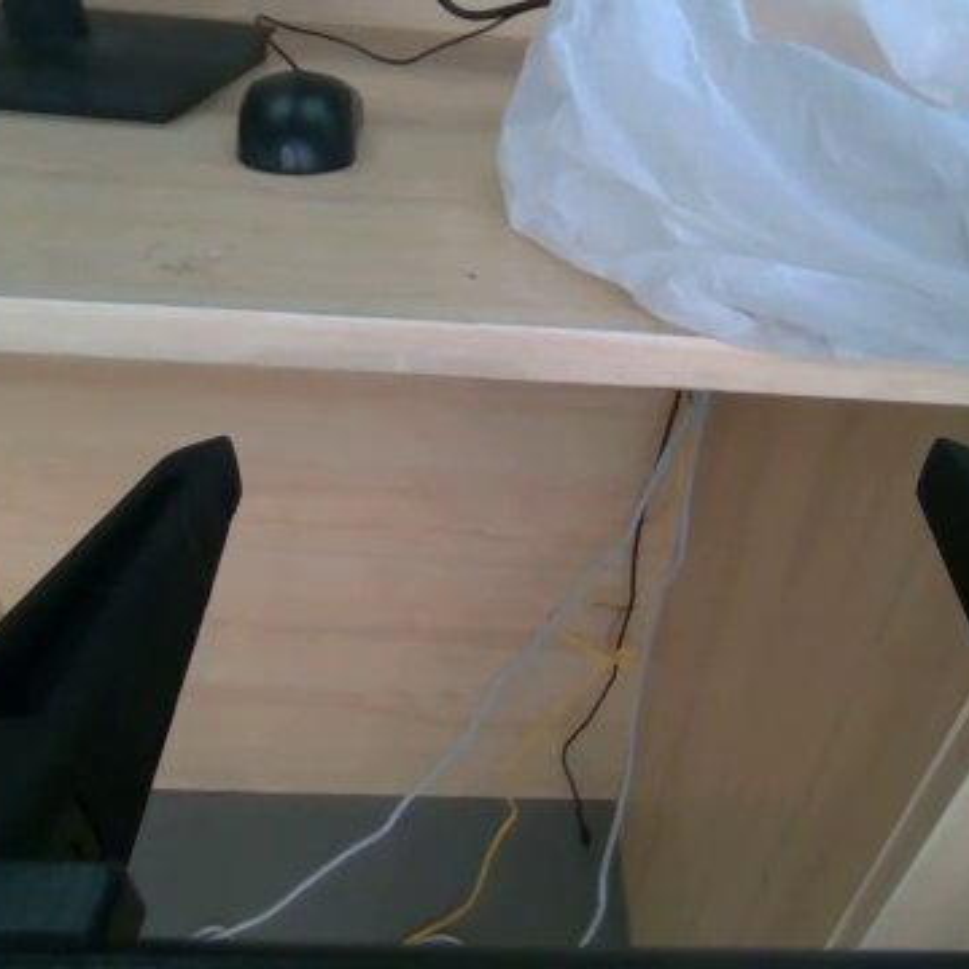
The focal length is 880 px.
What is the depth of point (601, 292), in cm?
29.0
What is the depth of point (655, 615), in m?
0.943
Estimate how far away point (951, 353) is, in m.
0.256
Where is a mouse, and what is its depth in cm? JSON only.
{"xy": [297, 135], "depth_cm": 36.4}
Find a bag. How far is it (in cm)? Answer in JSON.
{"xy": [819, 192], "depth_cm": 23.5}
